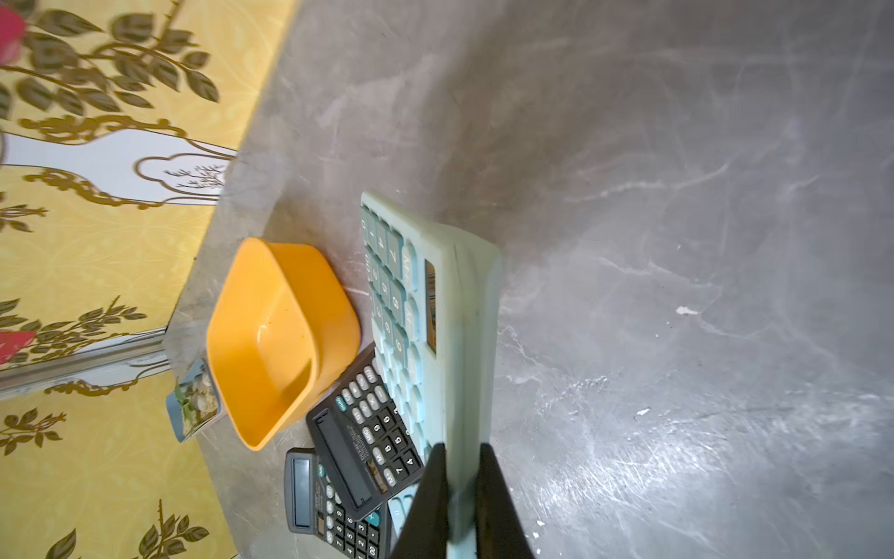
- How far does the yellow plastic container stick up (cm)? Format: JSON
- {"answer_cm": 7.2}
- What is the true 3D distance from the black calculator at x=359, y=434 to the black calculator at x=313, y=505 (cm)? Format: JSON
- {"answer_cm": 15.8}
